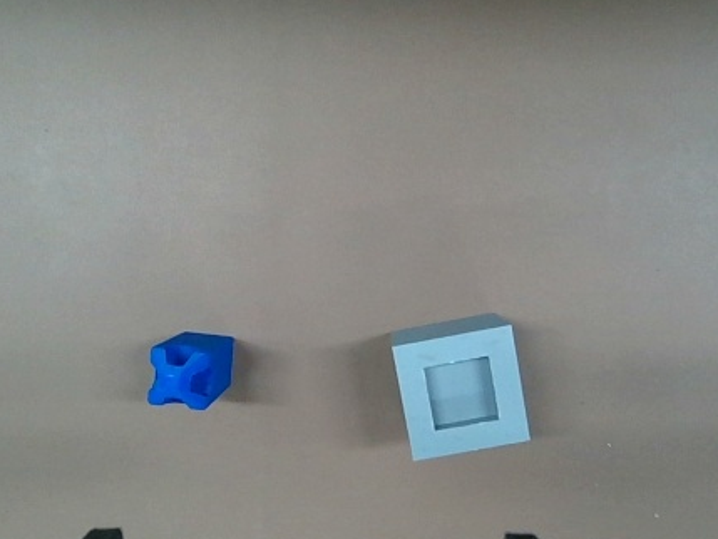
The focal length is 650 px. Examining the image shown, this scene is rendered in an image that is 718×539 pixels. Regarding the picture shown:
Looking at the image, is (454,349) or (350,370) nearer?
(454,349)

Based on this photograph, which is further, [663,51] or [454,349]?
[663,51]

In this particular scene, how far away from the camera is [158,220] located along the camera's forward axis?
1.847 ft

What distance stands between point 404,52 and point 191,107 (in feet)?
0.610

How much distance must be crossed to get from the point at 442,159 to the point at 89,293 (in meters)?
0.328

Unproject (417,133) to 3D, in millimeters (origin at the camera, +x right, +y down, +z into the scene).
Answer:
(50, -115, 555)

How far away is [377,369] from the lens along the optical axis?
1.840 feet

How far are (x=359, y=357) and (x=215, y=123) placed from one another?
0.236 meters

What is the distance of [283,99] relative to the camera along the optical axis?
0.557 m

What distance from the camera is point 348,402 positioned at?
0.563 metres

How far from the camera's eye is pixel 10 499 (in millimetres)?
573

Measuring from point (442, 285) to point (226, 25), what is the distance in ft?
0.938

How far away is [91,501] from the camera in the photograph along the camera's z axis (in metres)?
0.571

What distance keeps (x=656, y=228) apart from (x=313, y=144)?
302mm

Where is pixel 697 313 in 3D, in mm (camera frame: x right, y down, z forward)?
(293, 39, 552)

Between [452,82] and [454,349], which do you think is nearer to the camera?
[454,349]

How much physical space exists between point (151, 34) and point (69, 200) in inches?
6.22

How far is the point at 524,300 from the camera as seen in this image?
1.823 feet

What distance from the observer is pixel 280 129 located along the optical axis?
1.830 ft

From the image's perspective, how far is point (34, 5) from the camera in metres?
0.561

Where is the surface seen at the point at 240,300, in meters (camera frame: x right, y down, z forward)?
(-0.103, 0.027, 0.563)
